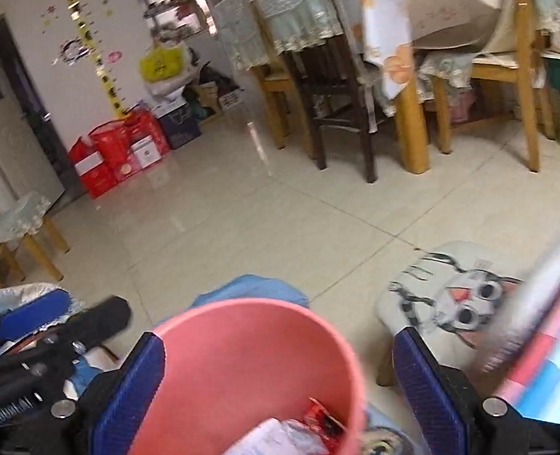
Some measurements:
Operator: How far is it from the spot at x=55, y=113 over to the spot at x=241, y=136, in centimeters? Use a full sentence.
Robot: The real-world distance between the spot at x=55, y=113 and the spot at x=241, y=136 is approximately 167.4 cm.
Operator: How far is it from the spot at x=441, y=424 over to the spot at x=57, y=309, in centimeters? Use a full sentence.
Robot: The real-world distance between the spot at x=441, y=424 and the spot at x=57, y=309 is approximately 23.3 cm.
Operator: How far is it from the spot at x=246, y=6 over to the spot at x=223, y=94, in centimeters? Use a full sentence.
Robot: The real-world distance between the spot at x=246, y=6 and the spot at x=223, y=94 is approximately 204.5 cm.
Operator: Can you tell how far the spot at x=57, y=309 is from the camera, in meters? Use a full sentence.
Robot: From where the picture was taken, the spot at x=57, y=309 is about 0.203 m away.
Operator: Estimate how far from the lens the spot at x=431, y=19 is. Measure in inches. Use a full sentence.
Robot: Measured from the camera, the spot at x=431, y=19 is 42.2 in away.
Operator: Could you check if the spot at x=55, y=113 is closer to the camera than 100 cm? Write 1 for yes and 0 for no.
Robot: 0
